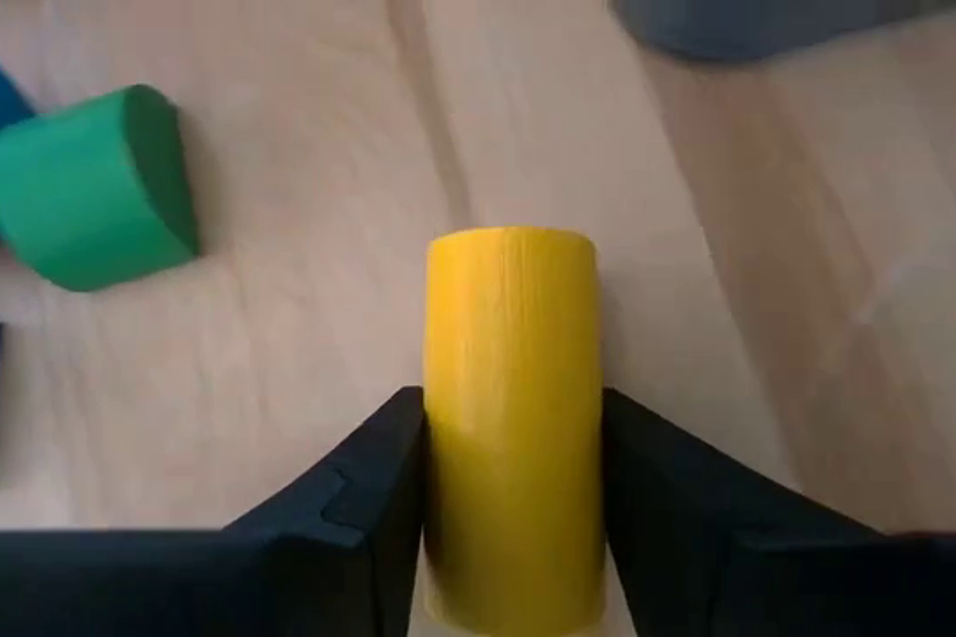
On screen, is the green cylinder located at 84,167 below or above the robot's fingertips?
Above.
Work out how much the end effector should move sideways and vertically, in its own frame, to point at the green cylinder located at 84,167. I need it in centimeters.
7.8 centimeters to the left, 4.7 centimeters up.
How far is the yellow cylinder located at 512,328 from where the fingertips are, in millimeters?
31 millimeters.
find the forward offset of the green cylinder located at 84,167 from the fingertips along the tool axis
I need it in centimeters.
1.1 centimeters.
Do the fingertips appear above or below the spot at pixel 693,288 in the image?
Below.
